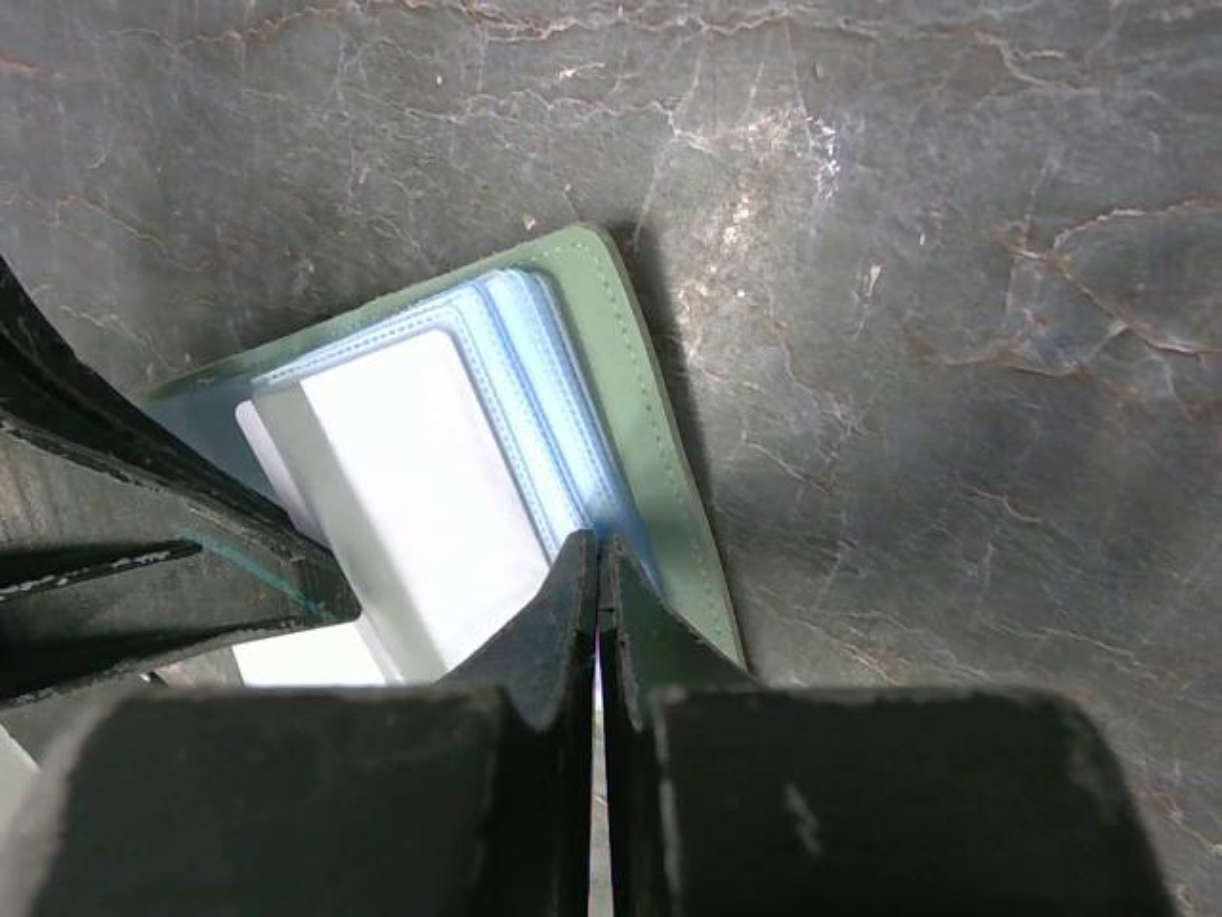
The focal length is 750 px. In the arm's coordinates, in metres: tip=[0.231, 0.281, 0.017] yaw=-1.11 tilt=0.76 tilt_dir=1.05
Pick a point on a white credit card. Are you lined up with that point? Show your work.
White credit card: pixel (379, 457)
Going straight down, the gripper lands at: (617, 534)
Error right in the image ≈ -0.051 m
Error up in the image ≈ 0.014 m
Image right, in the arm's axes = (cos(yaw), sin(yaw)) = (cos(-1.11), sin(-1.11)) = (0.445, -0.896)
Image up, in the arm's axes = (-sin(yaw), cos(yaw)) = (0.896, 0.445)
Move = error right × image right + error up × image up = -0.051 × (0.445, -0.896) + 0.014 × (0.896, 0.445) = (-0.010, 0.052) m
Goal = tip + move = (0.231, 0.281) + (-0.010, 0.052) = (0.221, 0.333) m
Length of the move = √((-0.010)² + 0.052²) = 0.053 m
Lined up (within 0.02 m)? 0.053 ≥ 0.02, so no
